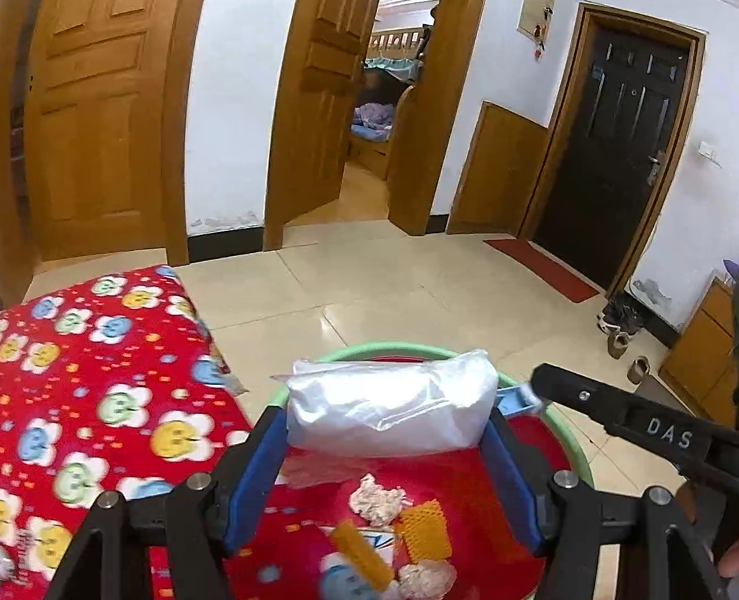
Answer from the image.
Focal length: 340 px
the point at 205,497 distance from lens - 0.2 ft
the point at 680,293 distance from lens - 4.6 ft
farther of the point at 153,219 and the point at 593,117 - The point at 593,117
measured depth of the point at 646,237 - 5.1 ft
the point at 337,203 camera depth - 7.4 ft
